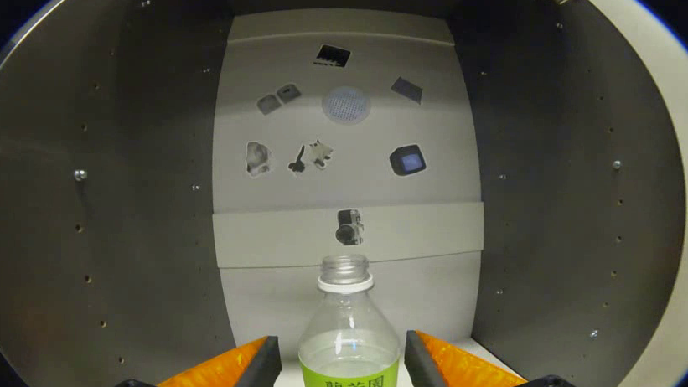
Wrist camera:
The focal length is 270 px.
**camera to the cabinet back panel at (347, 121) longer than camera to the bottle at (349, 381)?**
yes

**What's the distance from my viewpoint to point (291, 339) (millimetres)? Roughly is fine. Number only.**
310

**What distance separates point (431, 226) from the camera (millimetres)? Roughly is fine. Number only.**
338

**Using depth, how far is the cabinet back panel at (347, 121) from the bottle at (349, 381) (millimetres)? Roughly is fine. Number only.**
324

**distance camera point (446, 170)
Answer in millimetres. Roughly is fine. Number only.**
351

